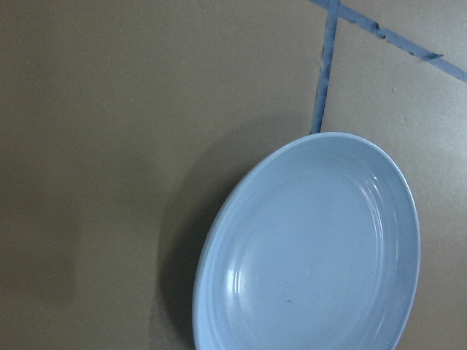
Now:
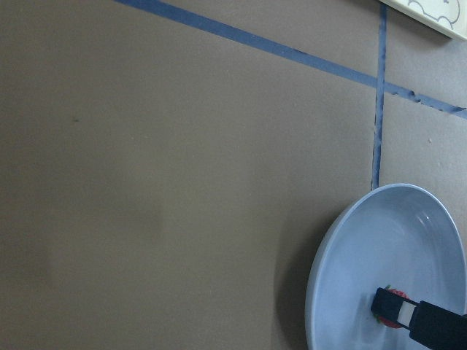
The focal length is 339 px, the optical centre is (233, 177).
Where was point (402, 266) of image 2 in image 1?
[341, 239]
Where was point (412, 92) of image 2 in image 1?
[376, 25]
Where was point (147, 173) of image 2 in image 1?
out of view
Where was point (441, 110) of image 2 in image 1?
[411, 54]
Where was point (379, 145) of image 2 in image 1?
[325, 86]
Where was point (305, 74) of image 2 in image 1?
out of view
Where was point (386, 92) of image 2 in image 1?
[341, 18]
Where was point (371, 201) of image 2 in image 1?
[303, 154]
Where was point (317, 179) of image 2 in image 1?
[233, 120]
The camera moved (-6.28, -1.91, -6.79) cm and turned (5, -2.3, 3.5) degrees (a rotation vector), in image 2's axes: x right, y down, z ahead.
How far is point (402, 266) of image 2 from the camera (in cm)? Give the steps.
Same point in image 1: (341, 239)
Lens distortion: small
Without the rotation = (341, 239) rotated by (-5, 2.3, -3.5) degrees = (363, 264)
Shift in x = 363 - 402 = -39 px
Pixels from centre = 363 - 233 = 130 px
Depth = (focal length * move right - pixels from centre * move ahead) / shift = (339 * (-6.28) - 130 * (-6.79)) / (-39) = (-2128.92 - (-882.7)) / (-39) = -1246.22 / (-39) = 32.0 cm
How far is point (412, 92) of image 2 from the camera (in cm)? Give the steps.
Same point in image 1: (376, 25)
Lens distortion: small
Without the rotation = (376, 25) rotated by (-5, 2.3, -3.5) degrees = (378, 48)
Shift in y = 48 - 92 = -44 px
Pixels from centre = 48 - 177 = -129 px
Depth = (focal length * move down - pixels from centre * move ahead) / shift = (339 * (-1.91) - (-129) * (-6.79)) / (-44) = (-647.49 - 875.91) / (-44) = -1523.4 / (-44) = 34.6 cm
